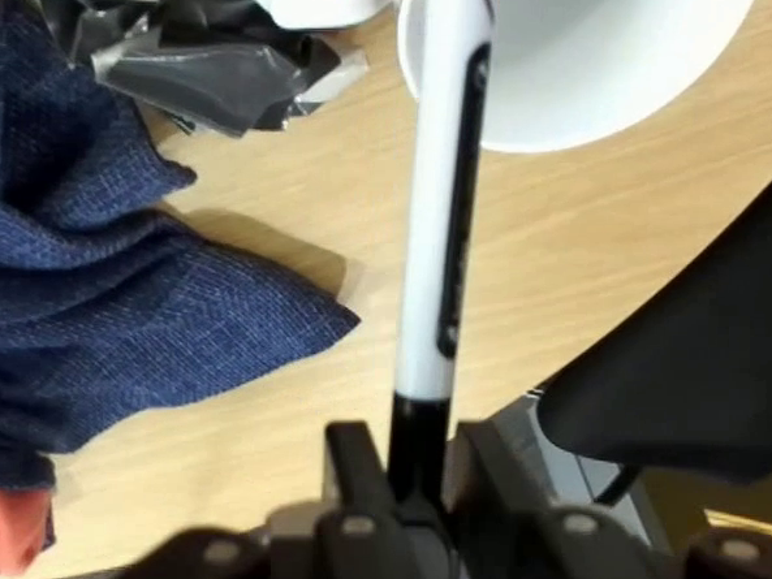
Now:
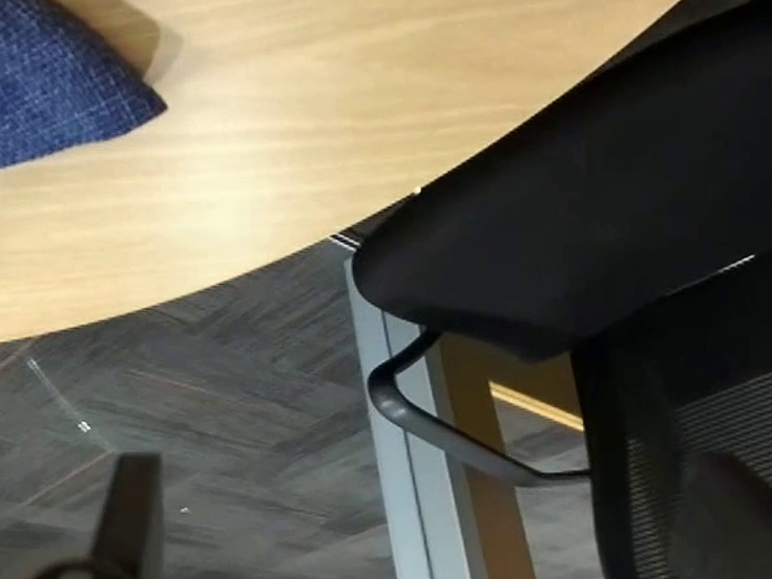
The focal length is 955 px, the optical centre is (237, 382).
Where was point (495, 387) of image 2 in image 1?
[712, 514]
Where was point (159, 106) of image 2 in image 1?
[354, 320]
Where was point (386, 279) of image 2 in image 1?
[572, 424]
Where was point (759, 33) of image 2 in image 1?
out of view
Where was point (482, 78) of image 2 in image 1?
[630, 246]
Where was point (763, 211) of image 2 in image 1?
out of view
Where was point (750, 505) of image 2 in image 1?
on the gripper
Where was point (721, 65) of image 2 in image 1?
out of view
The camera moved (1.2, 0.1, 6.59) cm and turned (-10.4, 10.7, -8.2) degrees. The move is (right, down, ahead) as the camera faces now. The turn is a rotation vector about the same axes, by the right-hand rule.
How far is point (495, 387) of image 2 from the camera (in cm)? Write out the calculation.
Same point in image 1: (712, 514)
Lens distortion: small
Corrected for the turn = (712, 514) rotated by (10.4, -10.7, 8.2) degrees = (492, 386)
Parallax in x = 492 − 495 = -3 px, too small to triangulate
Depth ≈ 183.4 cm
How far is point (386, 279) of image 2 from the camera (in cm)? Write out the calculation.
Same point in image 1: (572, 424)
Lens distortion: small
Corrected for the turn = (572, 424) rotated by (10.4, -10.7, 8.2) degrees = (386, 285)
Parallax in y = 285 − 279 = 6 px, too small to triangulate
Depth ≈ 108.1 cm
